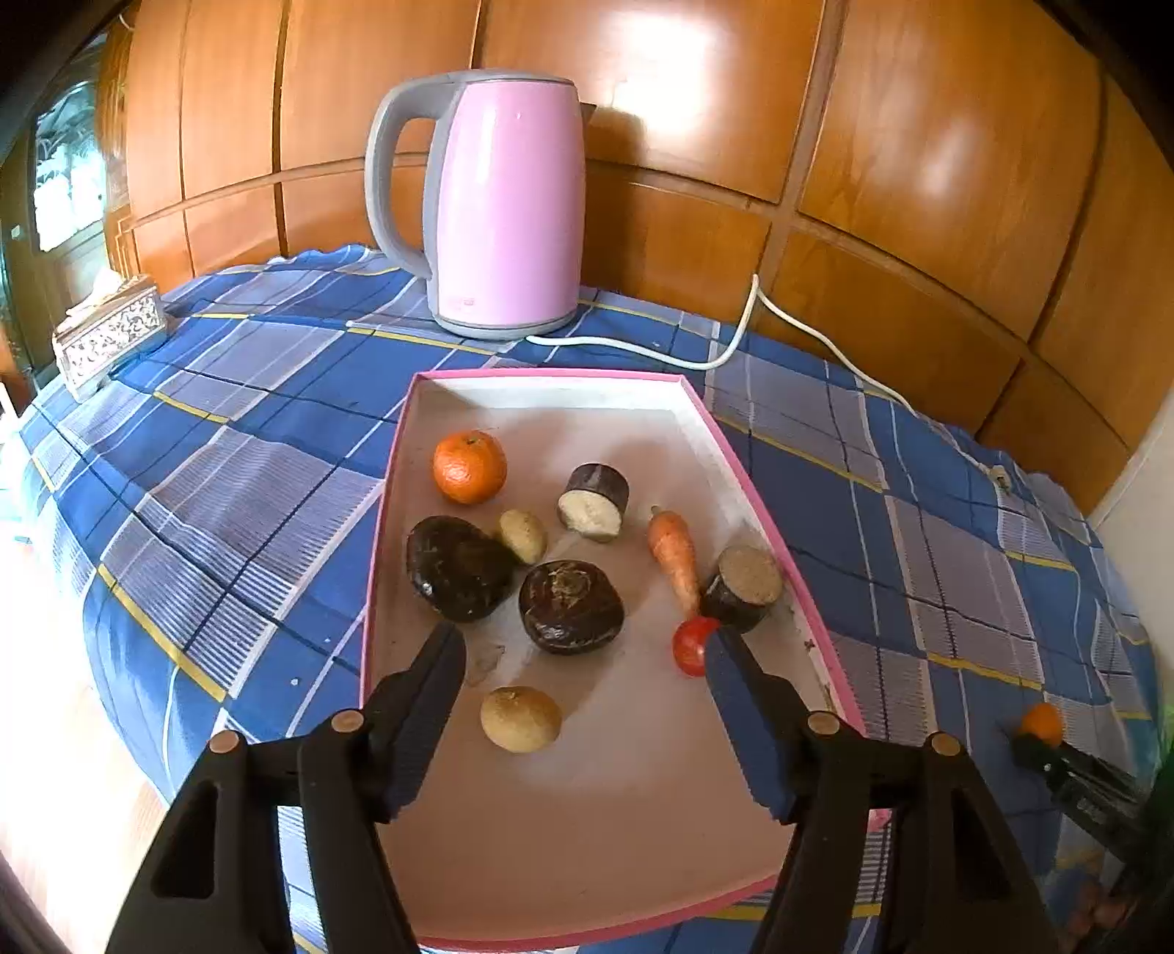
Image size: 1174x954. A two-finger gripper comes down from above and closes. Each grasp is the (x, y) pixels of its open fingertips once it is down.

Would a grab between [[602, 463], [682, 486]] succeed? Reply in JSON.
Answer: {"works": false, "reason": "misses"}

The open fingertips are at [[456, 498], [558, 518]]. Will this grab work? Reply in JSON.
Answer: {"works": false, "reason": "finger_hits_object"}

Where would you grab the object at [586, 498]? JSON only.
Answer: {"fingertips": [[545, 506], [636, 528]]}

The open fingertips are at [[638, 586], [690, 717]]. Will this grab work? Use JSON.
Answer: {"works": false, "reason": "misses"}

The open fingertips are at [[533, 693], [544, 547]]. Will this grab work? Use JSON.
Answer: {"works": false, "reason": "blocked"}

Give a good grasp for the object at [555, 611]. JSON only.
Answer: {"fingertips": [[580, 687], [583, 558]]}

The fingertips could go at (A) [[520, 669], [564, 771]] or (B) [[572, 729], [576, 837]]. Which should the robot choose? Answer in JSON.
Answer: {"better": "A", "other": "finger_hits_object"}

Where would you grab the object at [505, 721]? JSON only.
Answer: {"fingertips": [[456, 725], [587, 727]]}

